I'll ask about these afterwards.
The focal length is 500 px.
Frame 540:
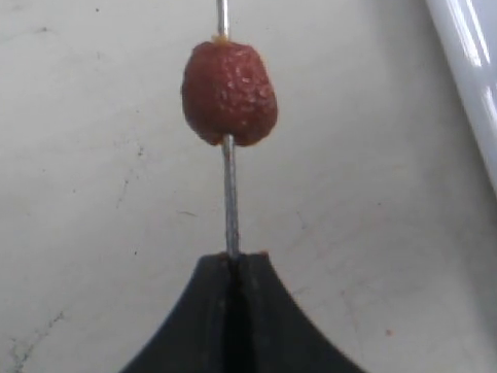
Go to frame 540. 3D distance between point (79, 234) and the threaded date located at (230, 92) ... 11.5 cm
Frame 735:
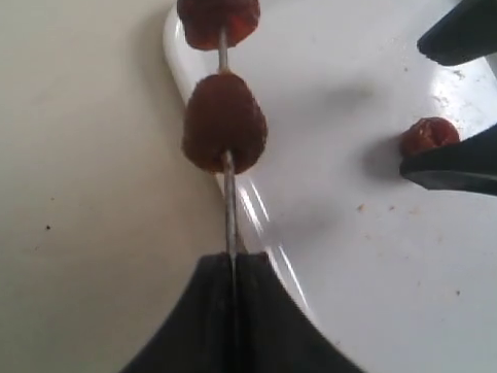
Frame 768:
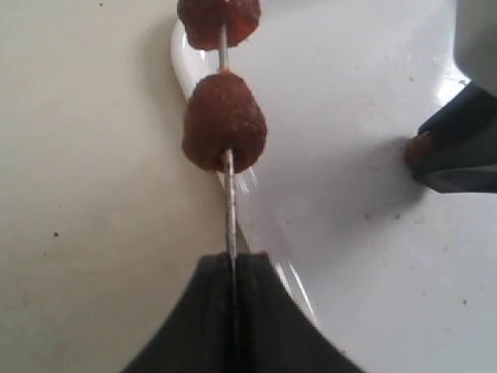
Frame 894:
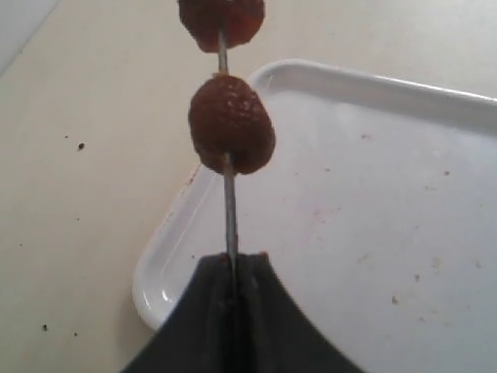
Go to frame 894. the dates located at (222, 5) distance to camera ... 12.9 cm
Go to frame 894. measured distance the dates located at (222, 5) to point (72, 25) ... 35.0 cm
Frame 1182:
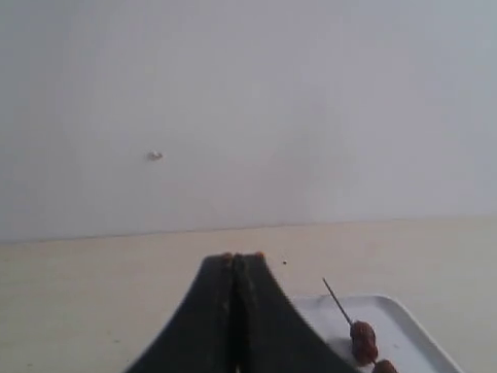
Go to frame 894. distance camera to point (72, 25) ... 43.3 cm
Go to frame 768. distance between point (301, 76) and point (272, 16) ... 3.7 cm
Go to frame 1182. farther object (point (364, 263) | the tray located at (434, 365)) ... point (364, 263)
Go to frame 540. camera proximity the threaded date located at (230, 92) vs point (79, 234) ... the threaded date located at (230, 92)
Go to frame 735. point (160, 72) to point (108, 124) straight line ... 3.6 cm
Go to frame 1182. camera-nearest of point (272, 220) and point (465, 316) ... point (465, 316)
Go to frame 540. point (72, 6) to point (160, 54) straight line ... 3.9 cm
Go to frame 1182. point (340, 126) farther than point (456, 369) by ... 23.3 cm
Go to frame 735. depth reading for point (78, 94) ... 23.0 cm
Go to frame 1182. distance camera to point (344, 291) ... 66.7 cm
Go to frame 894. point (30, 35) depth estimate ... 43.4 cm
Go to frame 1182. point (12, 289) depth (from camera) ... 59.2 cm
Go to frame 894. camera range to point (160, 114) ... 35.7 cm
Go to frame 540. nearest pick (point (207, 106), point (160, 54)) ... point (207, 106)
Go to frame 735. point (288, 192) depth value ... 24.8 cm
